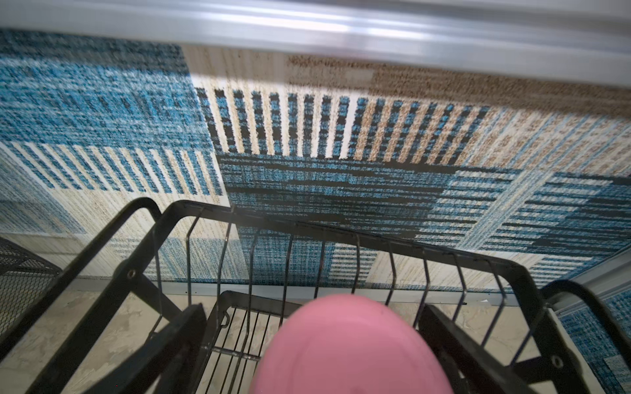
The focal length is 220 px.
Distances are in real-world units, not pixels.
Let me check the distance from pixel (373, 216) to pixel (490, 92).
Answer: Around 6.5 inches, point to point.
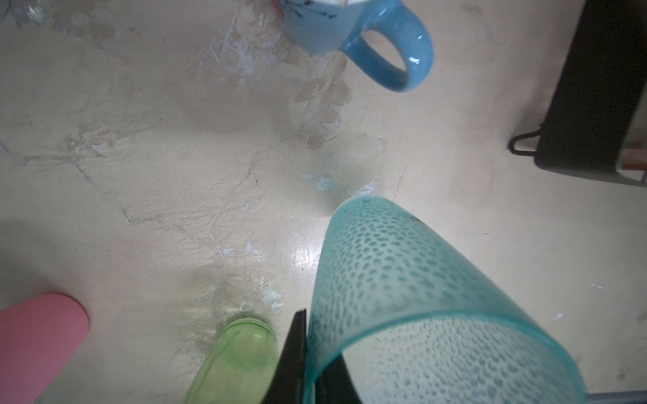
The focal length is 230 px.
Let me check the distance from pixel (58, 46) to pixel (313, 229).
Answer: Around 9.6 inches, point to point.
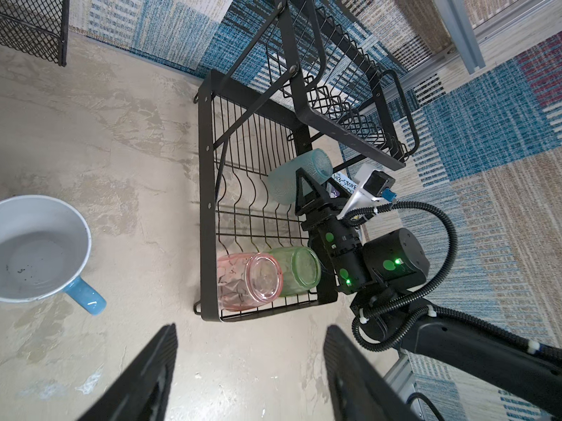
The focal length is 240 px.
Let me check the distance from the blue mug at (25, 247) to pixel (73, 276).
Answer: Around 4.5 inches, point to point.
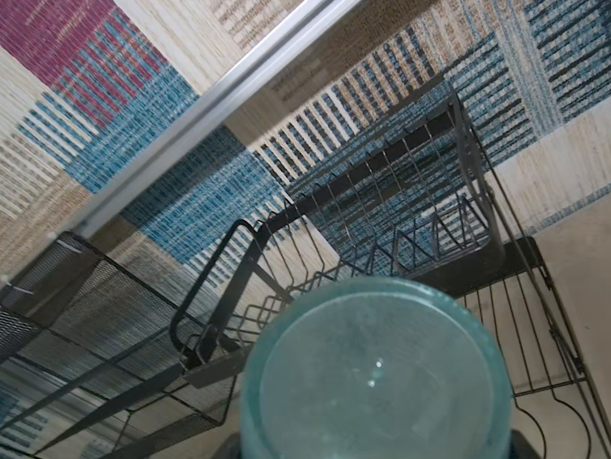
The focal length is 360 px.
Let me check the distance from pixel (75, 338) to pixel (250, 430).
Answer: Around 30.0 inches, point to point.
